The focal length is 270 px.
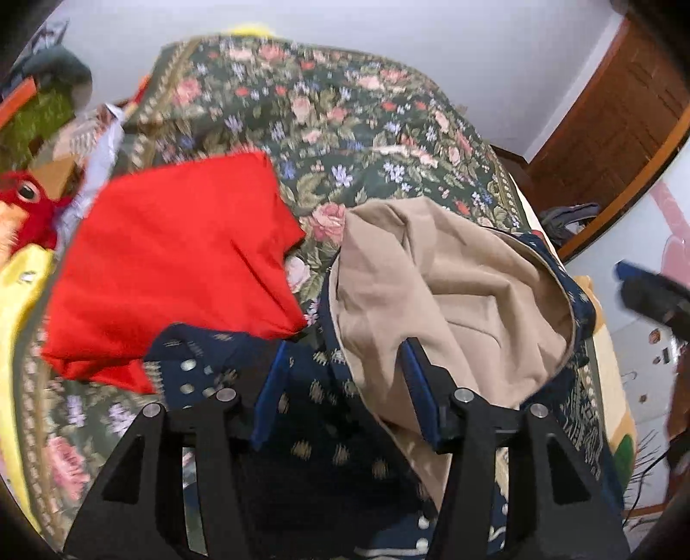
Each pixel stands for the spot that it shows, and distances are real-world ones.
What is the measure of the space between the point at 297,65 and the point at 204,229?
1.331ft

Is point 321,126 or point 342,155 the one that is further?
point 321,126

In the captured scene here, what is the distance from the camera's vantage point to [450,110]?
17.45 inches

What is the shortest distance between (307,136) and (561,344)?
419mm

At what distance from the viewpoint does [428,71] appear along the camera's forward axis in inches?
42.03

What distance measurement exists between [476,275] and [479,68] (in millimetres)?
1629

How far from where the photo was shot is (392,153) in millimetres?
296

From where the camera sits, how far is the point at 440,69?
1.050 metres

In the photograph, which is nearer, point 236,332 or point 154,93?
point 236,332

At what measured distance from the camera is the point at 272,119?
1.134 feet

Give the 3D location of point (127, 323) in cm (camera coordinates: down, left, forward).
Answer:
(3.2, 15.5, 13.8)

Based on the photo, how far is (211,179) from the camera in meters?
0.215

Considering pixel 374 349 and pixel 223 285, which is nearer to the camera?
pixel 374 349

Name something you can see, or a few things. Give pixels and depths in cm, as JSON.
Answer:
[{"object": "red cloth", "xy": [172, 267], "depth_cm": 17.7}]

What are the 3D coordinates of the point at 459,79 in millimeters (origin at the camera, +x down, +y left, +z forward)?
(-1155, -660, 1109)

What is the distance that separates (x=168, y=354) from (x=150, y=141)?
324 mm

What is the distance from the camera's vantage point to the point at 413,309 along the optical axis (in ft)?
0.442

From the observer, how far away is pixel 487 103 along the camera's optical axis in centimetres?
127.0
